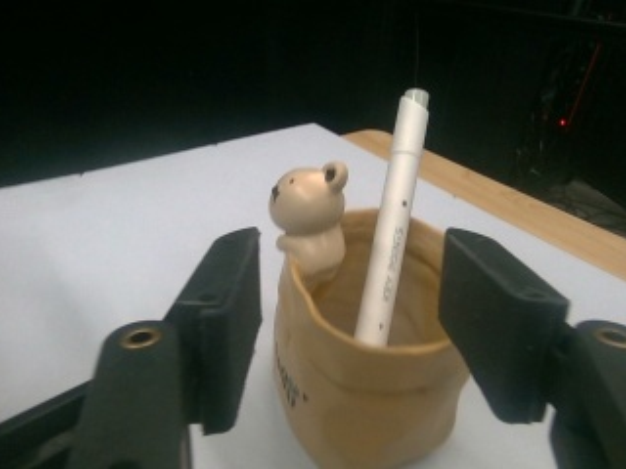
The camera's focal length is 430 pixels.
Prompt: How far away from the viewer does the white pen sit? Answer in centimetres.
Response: 16.2

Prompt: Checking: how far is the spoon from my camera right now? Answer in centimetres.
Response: Spoon not visible.

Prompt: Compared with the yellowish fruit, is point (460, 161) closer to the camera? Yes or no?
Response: Yellowish fruit not found.

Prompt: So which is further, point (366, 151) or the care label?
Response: Not in this picture.

